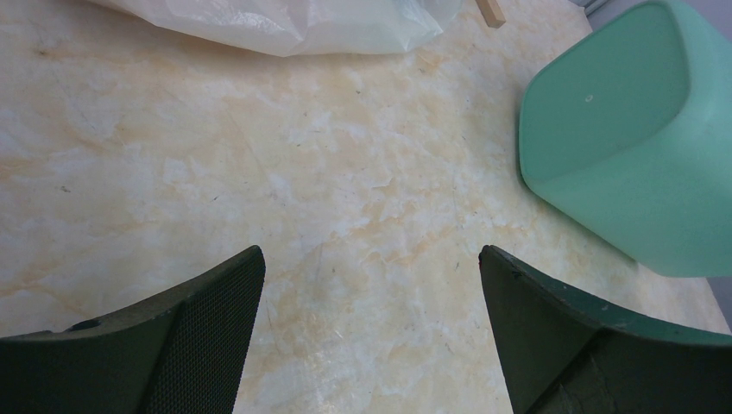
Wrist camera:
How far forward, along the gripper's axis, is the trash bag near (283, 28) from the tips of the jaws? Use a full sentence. To be level with the trash bag, the gripper must still advance 154 mm.
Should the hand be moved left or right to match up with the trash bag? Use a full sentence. Relative to the end effector, the trash bag falls on the left.
